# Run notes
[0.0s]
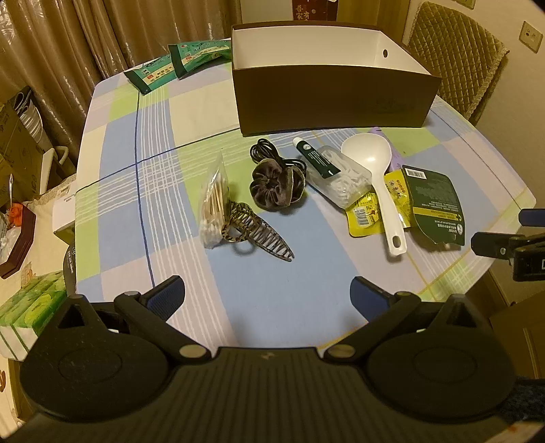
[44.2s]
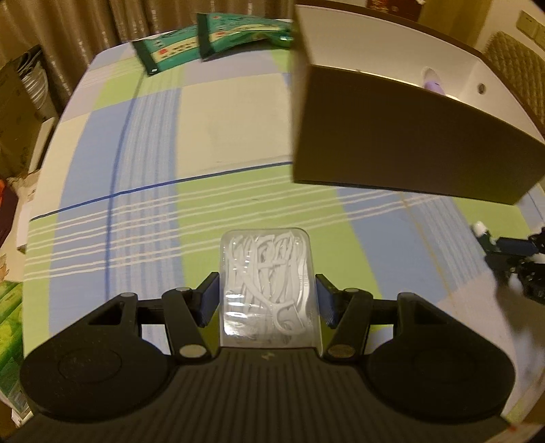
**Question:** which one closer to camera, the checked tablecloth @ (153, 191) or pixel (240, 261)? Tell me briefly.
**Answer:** Pixel (240, 261) sits closer.

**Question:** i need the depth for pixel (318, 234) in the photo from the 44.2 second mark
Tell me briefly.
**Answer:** Around 8.3 in.

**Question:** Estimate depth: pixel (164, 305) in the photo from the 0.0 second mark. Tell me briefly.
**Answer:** It's roughly 4.3 in from the lens.

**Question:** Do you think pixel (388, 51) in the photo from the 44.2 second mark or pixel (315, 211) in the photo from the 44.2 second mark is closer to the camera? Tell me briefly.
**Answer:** pixel (315, 211) in the photo from the 44.2 second mark

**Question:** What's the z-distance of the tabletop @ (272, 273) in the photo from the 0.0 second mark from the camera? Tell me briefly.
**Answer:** 10.7 in or so.

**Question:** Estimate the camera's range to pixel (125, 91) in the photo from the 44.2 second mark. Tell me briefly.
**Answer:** Close to 12.1 in.

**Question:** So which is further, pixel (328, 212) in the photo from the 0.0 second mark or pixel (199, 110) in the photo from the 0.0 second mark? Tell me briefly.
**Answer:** I think pixel (199, 110) in the photo from the 0.0 second mark.

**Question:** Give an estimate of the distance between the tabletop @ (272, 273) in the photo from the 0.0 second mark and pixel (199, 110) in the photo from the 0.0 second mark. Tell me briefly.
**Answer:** Roughly 13.3 in in a straight line.

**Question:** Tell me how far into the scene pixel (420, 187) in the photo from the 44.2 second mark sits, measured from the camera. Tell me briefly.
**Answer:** The depth is 9.0 in.

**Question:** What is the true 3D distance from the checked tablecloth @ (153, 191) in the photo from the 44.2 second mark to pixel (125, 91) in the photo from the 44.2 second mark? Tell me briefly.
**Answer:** Roughly 8.4 in in a straight line.

